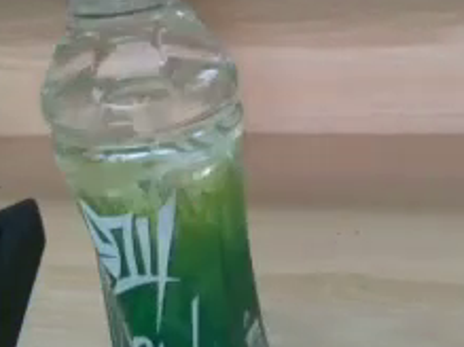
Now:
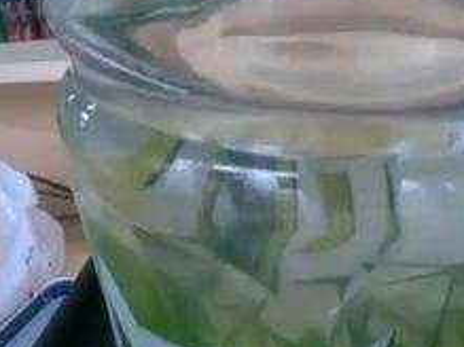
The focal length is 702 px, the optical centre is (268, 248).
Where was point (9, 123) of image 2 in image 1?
out of view
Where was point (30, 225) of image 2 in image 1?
out of view
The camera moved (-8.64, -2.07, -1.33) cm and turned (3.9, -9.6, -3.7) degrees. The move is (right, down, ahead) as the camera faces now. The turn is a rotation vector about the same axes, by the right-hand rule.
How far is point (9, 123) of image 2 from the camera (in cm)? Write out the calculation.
Match in image 1: out of view, so can't triangulate
Depth by eye ≈ 83.4 cm
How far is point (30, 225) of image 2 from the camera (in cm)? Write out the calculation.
Match in image 1: out of view, so can't triangulate
Depth by eye ≈ 58.3 cm
